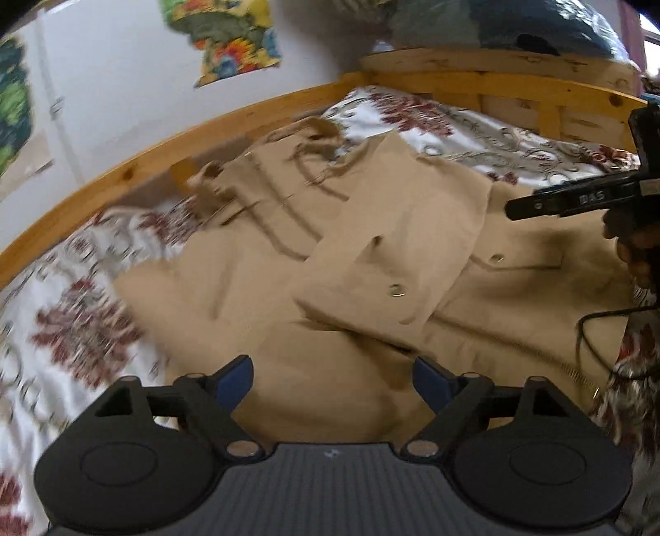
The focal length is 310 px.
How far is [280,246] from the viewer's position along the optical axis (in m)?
0.408

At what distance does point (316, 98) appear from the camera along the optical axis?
65.1 cm

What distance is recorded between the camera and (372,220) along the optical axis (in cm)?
42.5

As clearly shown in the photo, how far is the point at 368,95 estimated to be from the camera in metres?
0.593

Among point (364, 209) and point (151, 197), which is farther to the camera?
point (151, 197)

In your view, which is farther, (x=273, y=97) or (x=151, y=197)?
(x=273, y=97)

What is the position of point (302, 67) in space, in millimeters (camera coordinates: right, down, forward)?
(-81, -577, 655)

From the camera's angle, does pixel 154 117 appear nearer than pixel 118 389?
No

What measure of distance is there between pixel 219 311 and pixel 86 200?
0.395m

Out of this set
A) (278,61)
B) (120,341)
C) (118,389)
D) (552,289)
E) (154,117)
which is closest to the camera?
(118,389)

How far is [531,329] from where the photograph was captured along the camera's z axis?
0.214 m

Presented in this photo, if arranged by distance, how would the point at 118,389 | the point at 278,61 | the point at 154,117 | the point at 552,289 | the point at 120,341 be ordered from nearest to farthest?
1. the point at 118,389
2. the point at 552,289
3. the point at 120,341
4. the point at 154,117
5. the point at 278,61

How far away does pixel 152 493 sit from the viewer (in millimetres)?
40

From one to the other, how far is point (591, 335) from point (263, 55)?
81.2 centimetres

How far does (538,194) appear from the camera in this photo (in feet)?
0.699

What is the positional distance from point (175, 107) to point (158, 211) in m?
0.233

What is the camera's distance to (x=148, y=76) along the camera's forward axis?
438 mm

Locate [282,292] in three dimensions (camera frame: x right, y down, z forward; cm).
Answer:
(-5.6, 0.7, 34.1)

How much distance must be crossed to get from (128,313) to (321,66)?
2.500 ft

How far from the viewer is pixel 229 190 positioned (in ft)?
1.370

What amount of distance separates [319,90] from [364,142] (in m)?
0.291

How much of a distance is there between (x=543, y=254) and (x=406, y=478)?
13.67 inches

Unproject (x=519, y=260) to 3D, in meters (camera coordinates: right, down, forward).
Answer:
(0.213, -0.031, 0.305)
